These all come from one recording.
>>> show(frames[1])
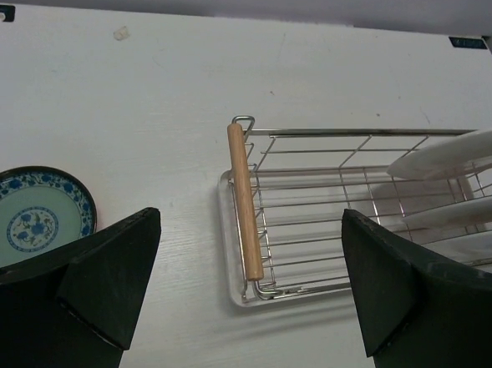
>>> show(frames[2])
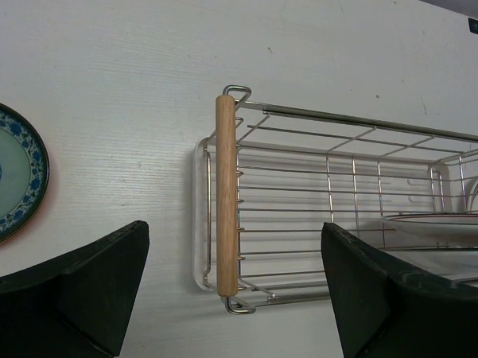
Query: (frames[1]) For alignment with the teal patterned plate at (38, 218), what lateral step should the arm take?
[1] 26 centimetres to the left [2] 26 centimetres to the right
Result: 1
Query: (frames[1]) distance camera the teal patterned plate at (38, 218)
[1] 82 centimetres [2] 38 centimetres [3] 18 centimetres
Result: 2
